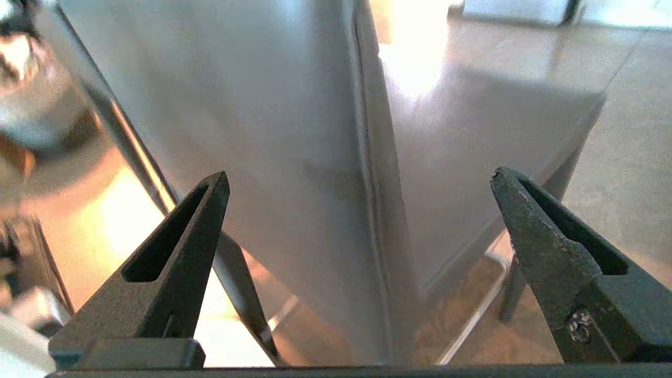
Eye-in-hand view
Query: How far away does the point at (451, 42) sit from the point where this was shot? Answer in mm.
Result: Approx. 1913mm.
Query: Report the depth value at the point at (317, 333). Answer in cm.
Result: Approx. 79.9cm.
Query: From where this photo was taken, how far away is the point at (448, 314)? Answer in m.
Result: Approx. 0.791m.
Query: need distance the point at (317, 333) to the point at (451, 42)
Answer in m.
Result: Approx. 1.761m.
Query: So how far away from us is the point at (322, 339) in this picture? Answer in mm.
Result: Approx. 788mm.
